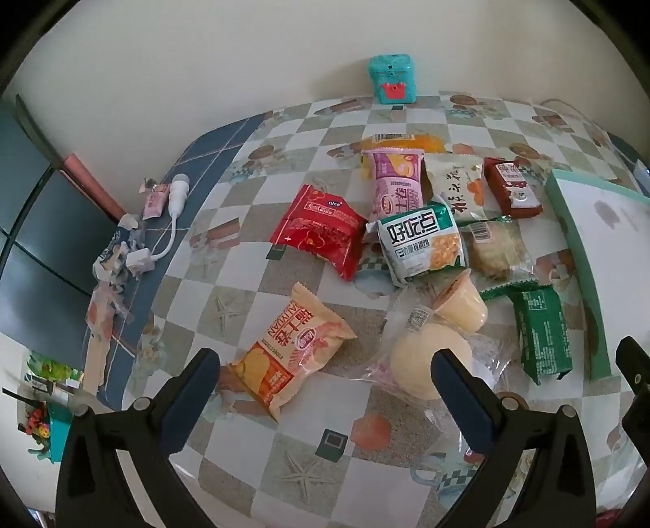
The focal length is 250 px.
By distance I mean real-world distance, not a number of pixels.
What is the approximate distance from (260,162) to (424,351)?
377mm

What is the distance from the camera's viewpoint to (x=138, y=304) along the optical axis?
0.313 meters

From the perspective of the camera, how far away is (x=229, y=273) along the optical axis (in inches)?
10.92

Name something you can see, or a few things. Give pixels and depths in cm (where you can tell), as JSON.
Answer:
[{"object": "white-and-green packet", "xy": [422, 244], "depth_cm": 18.4}, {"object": "teal toy box", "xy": [391, 79], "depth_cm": 31.1}, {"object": "red packet", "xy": [321, 232], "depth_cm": 21.6}, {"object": "green packet", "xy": [542, 333]}, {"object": "pink packet", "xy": [393, 183], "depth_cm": 21.0}, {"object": "orange packet", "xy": [290, 349], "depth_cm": 17.4}]

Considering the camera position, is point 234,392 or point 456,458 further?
point 234,392

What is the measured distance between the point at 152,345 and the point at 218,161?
14.81 inches

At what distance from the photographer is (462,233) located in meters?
0.197

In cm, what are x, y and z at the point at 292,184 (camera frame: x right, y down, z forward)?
(-4.3, -12.8, 31.9)

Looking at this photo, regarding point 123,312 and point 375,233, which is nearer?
point 375,233

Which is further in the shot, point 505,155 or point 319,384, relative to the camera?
point 505,155

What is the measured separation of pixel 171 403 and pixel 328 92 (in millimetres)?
579

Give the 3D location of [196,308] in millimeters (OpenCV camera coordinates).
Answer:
(-152, 35, 268)

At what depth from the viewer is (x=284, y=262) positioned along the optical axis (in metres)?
0.259

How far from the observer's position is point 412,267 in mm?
185

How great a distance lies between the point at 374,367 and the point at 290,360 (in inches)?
2.56

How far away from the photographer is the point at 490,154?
9.63 inches

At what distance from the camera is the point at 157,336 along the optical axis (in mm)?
269

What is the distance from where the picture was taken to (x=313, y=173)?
0.317 metres
